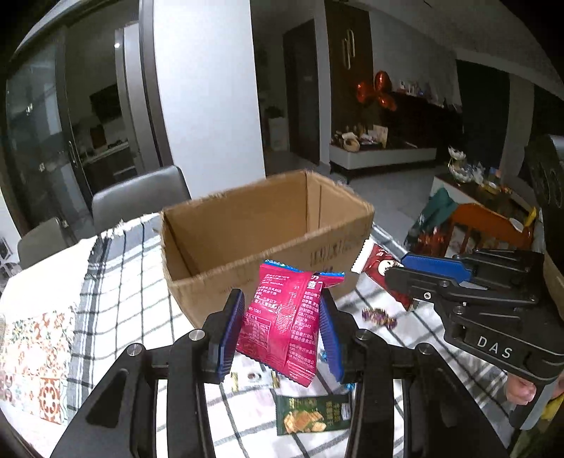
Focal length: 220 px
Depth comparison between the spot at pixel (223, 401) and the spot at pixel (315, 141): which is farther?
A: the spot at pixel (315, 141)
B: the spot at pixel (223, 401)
A: the spot at pixel (315, 141)
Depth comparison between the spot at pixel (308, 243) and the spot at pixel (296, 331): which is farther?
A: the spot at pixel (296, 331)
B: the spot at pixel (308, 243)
B: the spot at pixel (308, 243)
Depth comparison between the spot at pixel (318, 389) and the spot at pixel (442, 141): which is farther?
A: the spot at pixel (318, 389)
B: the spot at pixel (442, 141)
B: the spot at pixel (442, 141)
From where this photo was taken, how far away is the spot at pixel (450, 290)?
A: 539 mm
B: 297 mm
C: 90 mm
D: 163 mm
C: 90 mm
